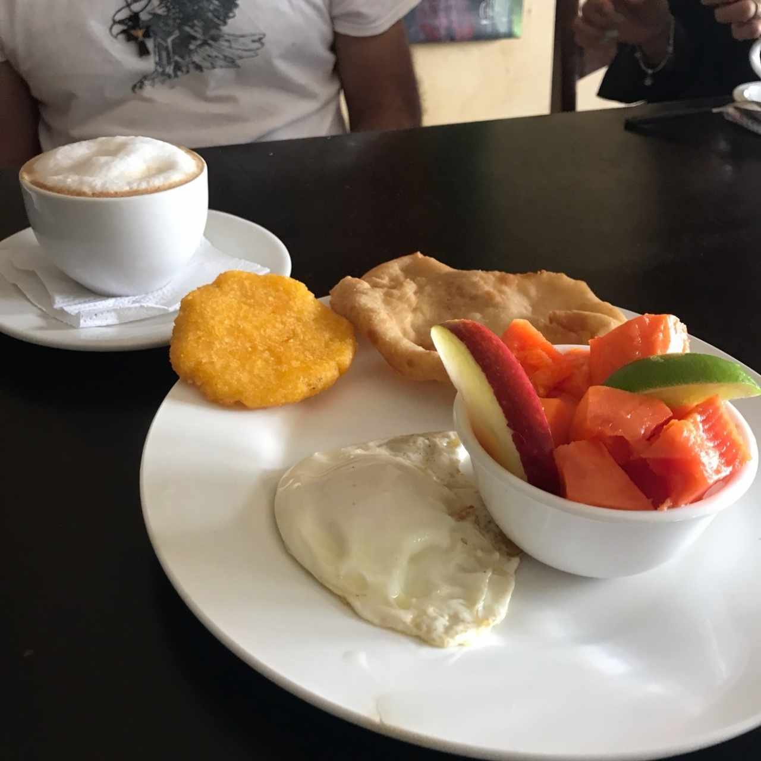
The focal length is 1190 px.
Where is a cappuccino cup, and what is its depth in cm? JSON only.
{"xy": [118, 211], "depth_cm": 60.0}
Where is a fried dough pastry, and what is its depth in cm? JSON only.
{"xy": [467, 296], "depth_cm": 60.2}
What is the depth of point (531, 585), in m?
0.463
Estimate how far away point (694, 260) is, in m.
0.729
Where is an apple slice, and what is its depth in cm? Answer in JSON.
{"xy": [499, 400], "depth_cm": 45.1}
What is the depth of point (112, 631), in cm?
44.9
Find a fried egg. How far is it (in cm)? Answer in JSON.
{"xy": [400, 537], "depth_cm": 45.4}
